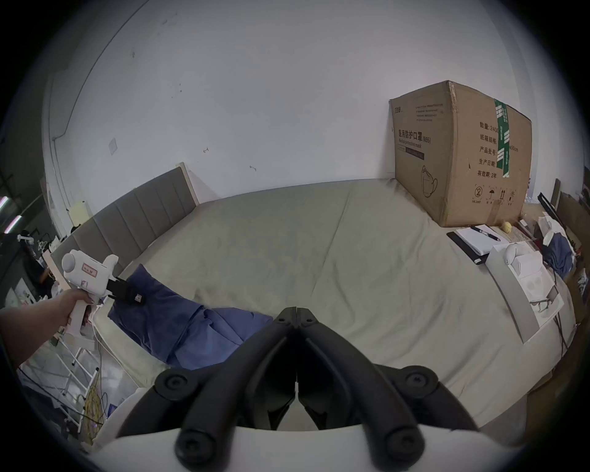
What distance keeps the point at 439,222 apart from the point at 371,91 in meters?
0.811

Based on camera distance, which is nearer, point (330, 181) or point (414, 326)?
point (414, 326)

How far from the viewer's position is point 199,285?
469mm

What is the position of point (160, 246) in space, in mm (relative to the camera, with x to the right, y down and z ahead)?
(-739, 54, 779)

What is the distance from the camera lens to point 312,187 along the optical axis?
1005 millimetres

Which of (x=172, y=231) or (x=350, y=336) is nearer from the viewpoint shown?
(x=350, y=336)

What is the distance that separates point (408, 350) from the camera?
22.2cm

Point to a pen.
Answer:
[487, 234]

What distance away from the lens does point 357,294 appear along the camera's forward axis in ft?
1.165

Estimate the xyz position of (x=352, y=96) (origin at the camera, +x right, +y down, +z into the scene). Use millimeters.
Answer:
(328, -799, 752)

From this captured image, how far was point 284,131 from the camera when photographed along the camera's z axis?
94.3 cm

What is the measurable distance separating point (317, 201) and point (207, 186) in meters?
0.938

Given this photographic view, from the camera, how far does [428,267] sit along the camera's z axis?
35.9cm

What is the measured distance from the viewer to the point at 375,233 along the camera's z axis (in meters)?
0.521

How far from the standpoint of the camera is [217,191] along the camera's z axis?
4.100 ft

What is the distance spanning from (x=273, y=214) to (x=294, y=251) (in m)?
0.318

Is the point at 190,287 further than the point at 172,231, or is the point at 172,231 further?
the point at 172,231

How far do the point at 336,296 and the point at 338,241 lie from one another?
0.205 metres
